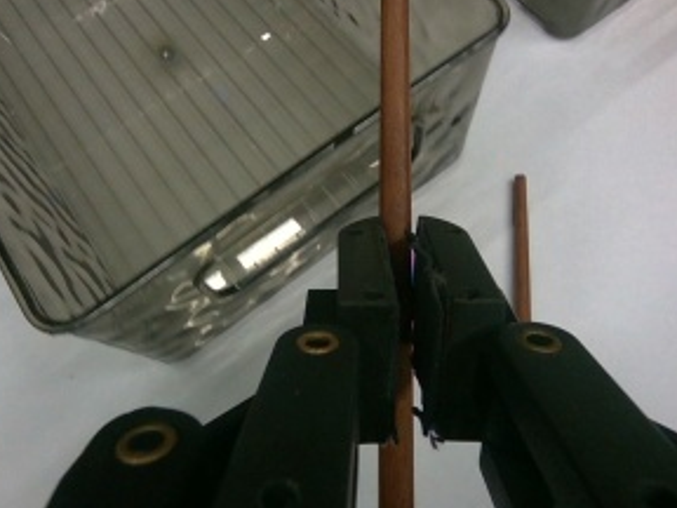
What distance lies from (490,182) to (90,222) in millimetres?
169

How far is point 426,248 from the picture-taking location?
0.311 ft

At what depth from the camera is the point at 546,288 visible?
196mm

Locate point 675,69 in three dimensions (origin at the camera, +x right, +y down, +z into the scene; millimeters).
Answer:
(152, -83, 222)

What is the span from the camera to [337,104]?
226mm

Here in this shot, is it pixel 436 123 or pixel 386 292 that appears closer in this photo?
pixel 386 292

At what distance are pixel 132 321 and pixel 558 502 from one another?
0.12 meters

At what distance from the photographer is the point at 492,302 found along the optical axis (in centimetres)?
7.8

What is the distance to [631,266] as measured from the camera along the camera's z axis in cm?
19.6

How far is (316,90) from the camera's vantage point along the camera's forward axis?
0.753 ft

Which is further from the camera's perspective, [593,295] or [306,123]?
[306,123]

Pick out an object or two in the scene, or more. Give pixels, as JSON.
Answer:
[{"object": "bin", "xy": [64, 304]}]

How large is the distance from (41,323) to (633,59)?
252 mm

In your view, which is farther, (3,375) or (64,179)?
(64,179)

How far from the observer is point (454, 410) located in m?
0.08

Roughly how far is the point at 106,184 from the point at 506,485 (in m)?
0.20

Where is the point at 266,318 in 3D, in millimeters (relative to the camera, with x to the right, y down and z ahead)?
(-28, 25, 200)

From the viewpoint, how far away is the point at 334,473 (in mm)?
52
